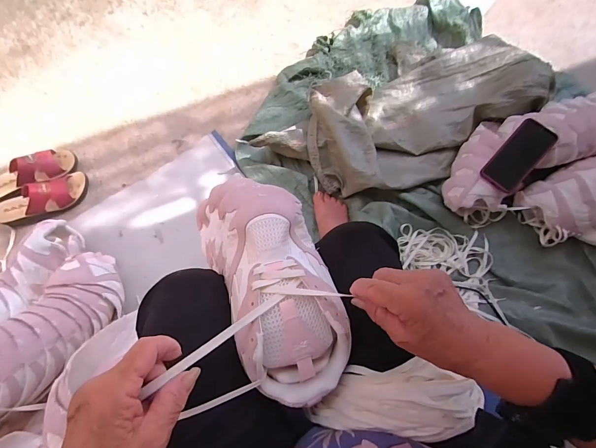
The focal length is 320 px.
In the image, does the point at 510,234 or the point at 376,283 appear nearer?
the point at 376,283

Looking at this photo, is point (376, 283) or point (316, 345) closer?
point (376, 283)

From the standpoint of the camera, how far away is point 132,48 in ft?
3.354

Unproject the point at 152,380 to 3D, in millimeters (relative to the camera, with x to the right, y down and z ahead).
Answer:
(-118, 127, 258)

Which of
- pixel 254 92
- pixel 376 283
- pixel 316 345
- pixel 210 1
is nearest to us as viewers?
pixel 376 283

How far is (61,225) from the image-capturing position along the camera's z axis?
2.382ft

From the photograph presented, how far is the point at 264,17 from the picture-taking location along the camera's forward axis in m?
1.074

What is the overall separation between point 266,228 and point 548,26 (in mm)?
1275

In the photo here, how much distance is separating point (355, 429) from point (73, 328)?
569mm

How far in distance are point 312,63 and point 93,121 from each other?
0.669m

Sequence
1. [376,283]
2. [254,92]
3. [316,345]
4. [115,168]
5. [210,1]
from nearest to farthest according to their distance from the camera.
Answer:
1. [376,283]
2. [316,345]
3. [115,168]
4. [254,92]
5. [210,1]

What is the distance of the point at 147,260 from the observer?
2.640ft

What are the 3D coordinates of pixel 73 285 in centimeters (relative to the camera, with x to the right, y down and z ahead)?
(-46.0, 12.6, 65.3)

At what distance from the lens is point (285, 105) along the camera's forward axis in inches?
36.56

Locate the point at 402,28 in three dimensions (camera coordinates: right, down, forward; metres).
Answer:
(0.332, -0.619, 1.010)

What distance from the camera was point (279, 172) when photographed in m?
0.858

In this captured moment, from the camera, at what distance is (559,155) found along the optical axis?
2.461 feet

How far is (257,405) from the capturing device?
0.325 meters

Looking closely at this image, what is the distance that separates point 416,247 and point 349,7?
0.841m

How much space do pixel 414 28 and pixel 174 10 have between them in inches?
31.52

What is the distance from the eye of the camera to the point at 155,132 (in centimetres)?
91.3

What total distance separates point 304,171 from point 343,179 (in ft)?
0.421
